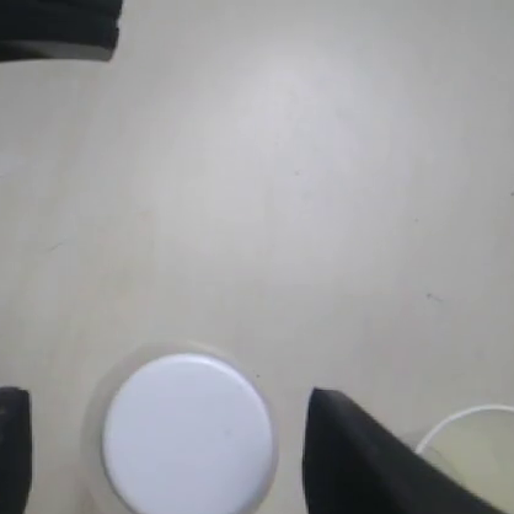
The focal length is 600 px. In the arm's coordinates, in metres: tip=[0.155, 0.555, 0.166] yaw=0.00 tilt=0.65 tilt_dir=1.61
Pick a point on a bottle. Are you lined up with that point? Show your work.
Bottle: pixel (189, 439)
Going straight down, the gripper lands at: (171, 433)
Offset right in the image ≈ 0.005 m
Offset up in the image ≈ -0.001 m
Image right, in the arm's axes = (cos(yaw), sin(yaw)) = (cos(0.00), sin(0.00)) = (1.000, 0.000)
Image up, in the arm's axes = (-sin(yaw), cos(yaw)) = (0.000, 1.000)
Move = offset right * image right + offset up * image up = 0.005 * (1.000, 0.000) + (-0.001) * (0.000, 1.000) = (0.005, -0.001) m
Target = tip + move = (0.155, 0.555) + (0.005, -0.001) = (0.160, 0.554) m
Length of the move = sqrt(0.005^2 + (-0.001)^2) = 0.005 m
Lined up (within 0.02 m)? 0.005 < 0.02, so yes
